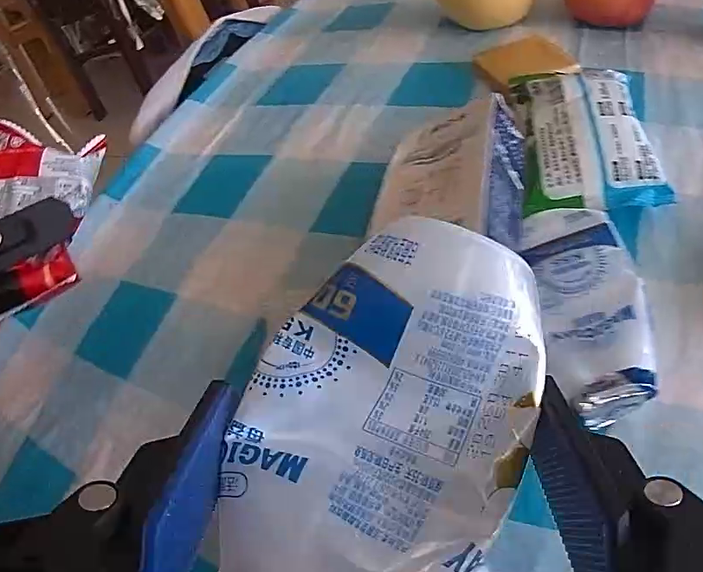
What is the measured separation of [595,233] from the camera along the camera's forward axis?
202mm

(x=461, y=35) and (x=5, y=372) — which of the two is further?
(x=461, y=35)

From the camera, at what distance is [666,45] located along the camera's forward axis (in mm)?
299

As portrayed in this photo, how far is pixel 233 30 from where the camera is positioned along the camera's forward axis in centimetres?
48.5

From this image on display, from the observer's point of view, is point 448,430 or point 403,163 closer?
point 448,430

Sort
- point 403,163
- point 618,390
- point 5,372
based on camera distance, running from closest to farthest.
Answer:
point 618,390
point 403,163
point 5,372

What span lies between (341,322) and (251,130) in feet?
0.960

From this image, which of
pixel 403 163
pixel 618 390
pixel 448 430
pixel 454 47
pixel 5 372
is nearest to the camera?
pixel 448 430

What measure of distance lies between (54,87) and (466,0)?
86.83 inches

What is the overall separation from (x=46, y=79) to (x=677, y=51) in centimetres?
234.6

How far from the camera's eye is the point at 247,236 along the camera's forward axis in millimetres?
299

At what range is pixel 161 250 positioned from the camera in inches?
12.41

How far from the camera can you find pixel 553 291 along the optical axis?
7.61 inches

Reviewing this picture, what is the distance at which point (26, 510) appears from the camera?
0.226 meters

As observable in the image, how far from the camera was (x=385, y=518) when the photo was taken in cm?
9.2

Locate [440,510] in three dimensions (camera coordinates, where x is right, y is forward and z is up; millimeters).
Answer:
(16, 93, -43)

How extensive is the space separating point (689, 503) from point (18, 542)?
106 mm

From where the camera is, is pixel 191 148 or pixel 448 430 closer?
pixel 448 430

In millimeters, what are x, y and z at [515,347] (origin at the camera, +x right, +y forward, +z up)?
(33, 104, -13)

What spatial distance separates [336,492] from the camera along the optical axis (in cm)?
9.4

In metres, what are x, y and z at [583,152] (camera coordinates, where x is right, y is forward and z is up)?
(0.111, 0.233, 0.063)

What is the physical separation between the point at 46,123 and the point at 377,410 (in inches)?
89.75

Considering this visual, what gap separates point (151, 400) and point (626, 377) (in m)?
0.211
